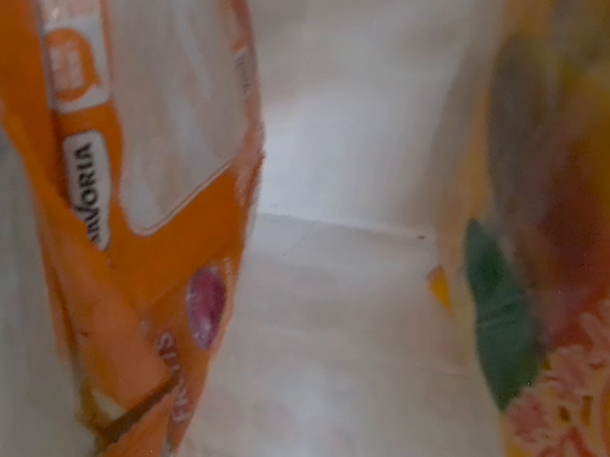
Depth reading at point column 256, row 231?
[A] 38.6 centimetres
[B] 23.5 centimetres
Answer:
[B]
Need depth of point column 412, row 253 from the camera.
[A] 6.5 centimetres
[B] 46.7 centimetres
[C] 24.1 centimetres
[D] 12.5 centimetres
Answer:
[C]
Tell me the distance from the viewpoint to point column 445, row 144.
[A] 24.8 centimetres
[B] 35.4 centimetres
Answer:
[A]
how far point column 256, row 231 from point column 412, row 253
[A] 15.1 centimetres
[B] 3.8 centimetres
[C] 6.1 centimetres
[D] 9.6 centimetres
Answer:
[C]
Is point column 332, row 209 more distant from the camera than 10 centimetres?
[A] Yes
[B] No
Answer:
[A]
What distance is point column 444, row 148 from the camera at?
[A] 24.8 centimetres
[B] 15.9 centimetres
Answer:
[A]
